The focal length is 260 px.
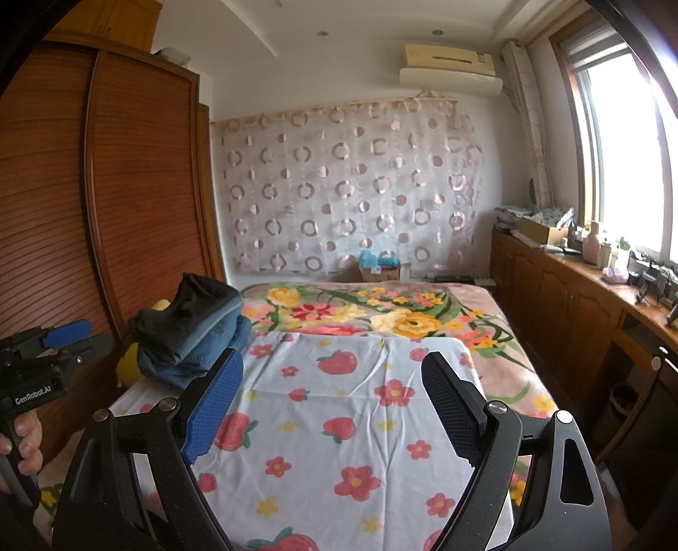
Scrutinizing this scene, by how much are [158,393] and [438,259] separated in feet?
6.84

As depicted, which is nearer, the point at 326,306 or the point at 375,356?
the point at 375,356

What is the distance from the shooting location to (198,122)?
3.702 feet

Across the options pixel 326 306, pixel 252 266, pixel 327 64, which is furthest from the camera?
pixel 252 266

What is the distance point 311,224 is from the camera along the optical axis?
2.15m

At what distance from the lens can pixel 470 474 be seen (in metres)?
0.23

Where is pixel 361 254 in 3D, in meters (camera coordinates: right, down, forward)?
(0.249, -0.213, 2.173)

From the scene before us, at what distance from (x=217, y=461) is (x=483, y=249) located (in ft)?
7.47

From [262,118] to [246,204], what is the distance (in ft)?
2.57

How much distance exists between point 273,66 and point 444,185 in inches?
72.02

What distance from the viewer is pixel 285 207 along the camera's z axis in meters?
2.12

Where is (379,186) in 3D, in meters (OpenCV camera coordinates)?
(0.385, -0.747, 1.962)

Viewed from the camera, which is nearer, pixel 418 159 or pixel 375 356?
pixel 375 356

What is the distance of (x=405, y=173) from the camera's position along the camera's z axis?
6.189 feet

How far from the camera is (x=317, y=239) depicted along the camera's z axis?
7.163ft

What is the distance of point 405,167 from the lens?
1868 mm

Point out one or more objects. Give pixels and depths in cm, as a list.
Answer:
- strawberry sheet [339,424]: 35.3 cm

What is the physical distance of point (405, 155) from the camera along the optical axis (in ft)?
6.01
